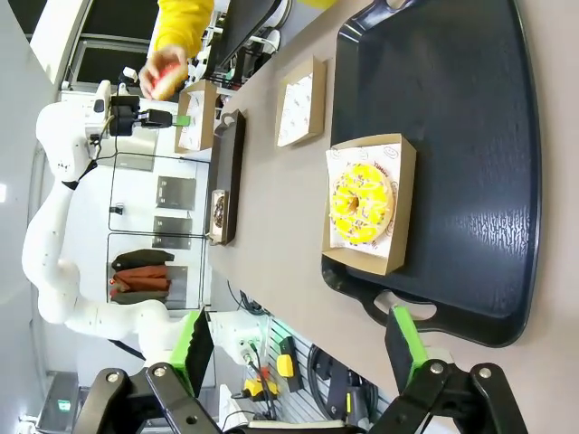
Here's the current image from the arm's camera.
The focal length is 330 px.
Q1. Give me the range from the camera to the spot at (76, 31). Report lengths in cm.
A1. It's 307.6 cm away.

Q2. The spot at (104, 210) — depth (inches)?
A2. Roughly 142.8 in.

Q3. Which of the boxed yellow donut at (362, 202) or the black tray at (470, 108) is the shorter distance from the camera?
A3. The black tray sits closer.

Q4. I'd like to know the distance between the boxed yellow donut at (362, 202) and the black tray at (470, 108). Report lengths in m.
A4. Somewhere around 0.154 m.

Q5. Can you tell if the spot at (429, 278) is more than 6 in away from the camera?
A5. Yes

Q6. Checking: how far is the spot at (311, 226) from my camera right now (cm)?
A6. About 53.1 cm.

